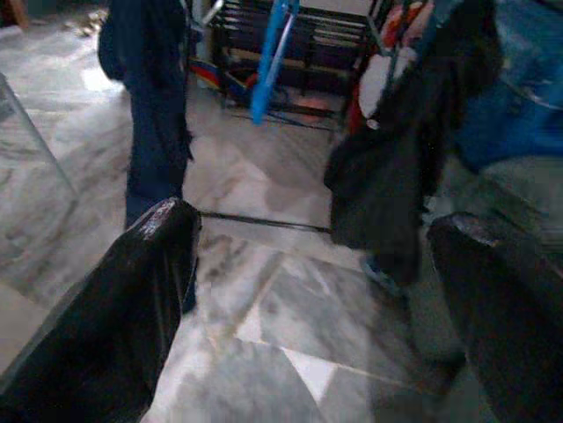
what's the real distance point <317, 351> to point <354, 282>
a) 238 mm
b) 122 mm
a)
Find the distance between point <456, 206> and the camera.
a) 738 mm
b) 449 mm
a)
Please report the distance between the lens and point <236, 198>.
a) 1183 mm
b) 664 mm
a)
Tell me how far into the scene point <345, 357> sits, measured from the camera.
a) 842 mm
b) 1415 mm
c) 501 mm
d) 298 mm
a)
How far does point <514, 309> lie from the point of view of this shot?
a) 67 mm
b) 190 mm
c) 95 mm
d) 134 mm
a)
